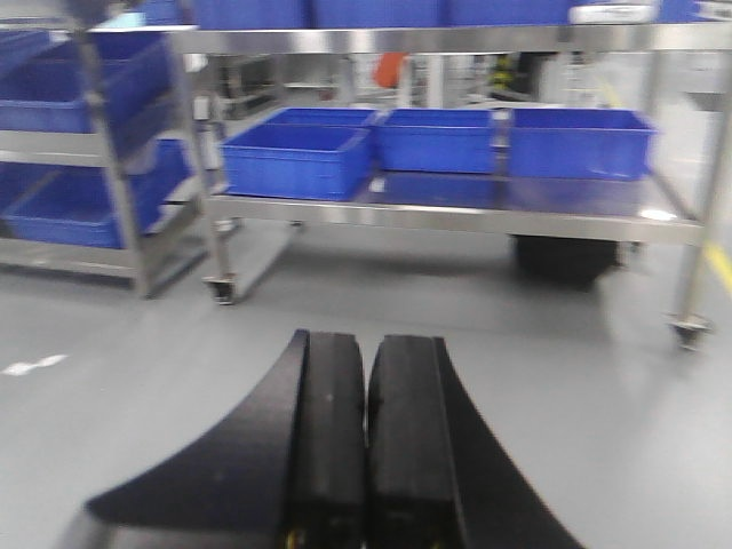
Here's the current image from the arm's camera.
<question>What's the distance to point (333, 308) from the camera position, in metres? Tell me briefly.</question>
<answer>About 1.87 meters from the camera.</answer>
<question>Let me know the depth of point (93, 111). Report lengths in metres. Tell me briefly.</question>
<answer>Looks like 1.69 meters.</answer>
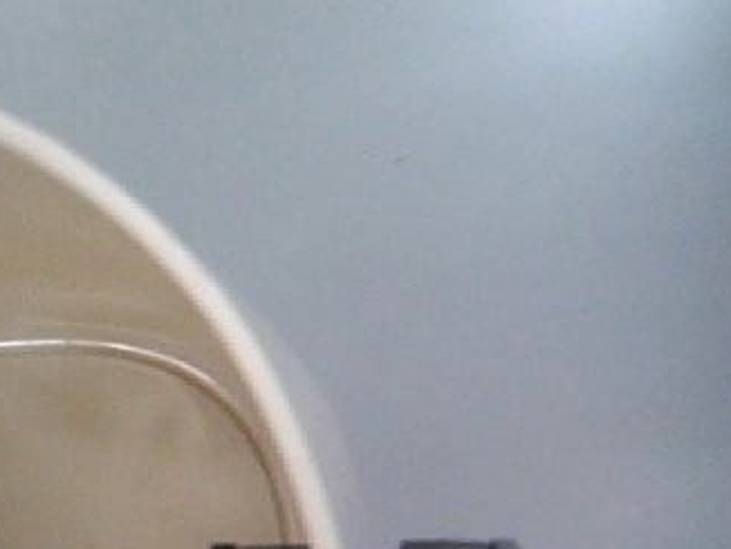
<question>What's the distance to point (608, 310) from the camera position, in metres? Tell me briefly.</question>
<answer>About 1.15 meters from the camera.</answer>
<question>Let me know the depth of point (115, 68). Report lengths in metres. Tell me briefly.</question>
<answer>Looks like 1.36 meters.</answer>
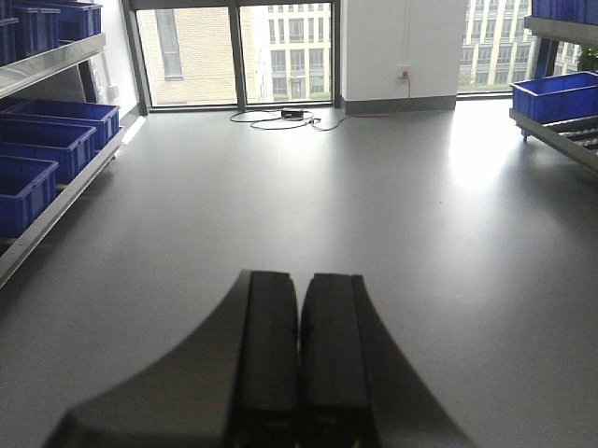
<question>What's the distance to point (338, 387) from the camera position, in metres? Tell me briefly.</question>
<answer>About 0.09 meters from the camera.</answer>
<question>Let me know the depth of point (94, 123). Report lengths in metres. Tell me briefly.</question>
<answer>Looks like 2.23 meters.</answer>
